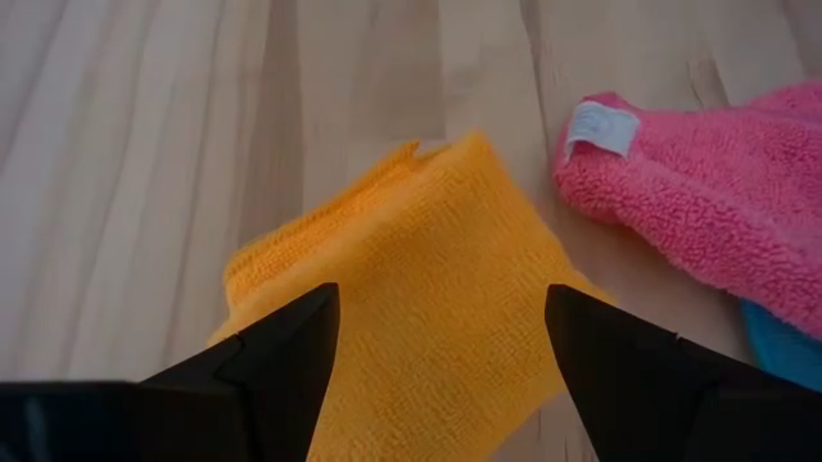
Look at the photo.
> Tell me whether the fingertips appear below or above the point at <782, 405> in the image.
The fingertips appear above the point at <782, 405> in the image.
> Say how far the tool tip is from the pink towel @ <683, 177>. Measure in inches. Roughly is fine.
Approx. 4 inches.
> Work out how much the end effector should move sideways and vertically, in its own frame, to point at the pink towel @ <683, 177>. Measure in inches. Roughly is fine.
Right: 3 inches, up: 1 inch.
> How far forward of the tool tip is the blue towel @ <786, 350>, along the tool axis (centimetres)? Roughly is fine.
Approx. 3 centimetres.
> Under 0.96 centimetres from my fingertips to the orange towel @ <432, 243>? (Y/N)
N.
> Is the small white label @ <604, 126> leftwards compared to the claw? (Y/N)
N.
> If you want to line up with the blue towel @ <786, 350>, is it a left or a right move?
Right.
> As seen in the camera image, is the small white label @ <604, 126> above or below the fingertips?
The small white label @ <604, 126> appears above the fingertips in the camera image.
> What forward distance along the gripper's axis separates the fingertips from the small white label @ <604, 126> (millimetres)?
Approx. 67 millimetres.
